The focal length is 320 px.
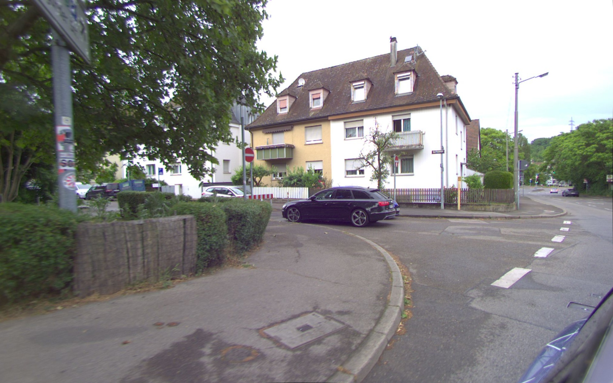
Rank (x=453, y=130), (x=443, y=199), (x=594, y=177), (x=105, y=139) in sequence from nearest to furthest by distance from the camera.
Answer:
(x=105, y=139) → (x=443, y=199) → (x=453, y=130) → (x=594, y=177)

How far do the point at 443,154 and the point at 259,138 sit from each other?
1603 centimetres

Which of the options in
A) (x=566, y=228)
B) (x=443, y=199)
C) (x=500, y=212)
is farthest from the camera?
(x=443, y=199)

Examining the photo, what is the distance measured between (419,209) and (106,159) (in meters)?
14.5

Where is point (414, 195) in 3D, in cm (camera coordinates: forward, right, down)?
(2239, 792, 52)

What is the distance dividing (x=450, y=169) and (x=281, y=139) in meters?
14.2

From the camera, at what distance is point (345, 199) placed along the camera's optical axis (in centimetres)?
1218

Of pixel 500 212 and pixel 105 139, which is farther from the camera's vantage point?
pixel 500 212

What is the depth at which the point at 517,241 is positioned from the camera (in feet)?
28.0

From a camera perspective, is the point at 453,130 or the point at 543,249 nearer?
the point at 543,249

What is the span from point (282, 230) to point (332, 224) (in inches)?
133

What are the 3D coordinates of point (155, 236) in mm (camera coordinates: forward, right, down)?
(4280, -1980, 625)

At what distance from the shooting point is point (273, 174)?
95.7ft

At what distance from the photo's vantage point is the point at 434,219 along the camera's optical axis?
46.5ft

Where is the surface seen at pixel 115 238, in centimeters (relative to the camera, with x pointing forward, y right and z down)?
(393, -232, 61)

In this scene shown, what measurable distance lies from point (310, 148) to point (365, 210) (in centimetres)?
1554

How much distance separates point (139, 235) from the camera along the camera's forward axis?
415 centimetres

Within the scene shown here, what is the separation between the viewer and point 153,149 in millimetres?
9086

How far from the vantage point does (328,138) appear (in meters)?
25.8

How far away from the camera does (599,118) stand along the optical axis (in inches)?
2010

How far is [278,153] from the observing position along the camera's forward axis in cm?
2713

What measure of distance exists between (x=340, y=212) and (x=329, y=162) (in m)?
13.9

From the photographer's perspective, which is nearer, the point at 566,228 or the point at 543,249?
the point at 543,249
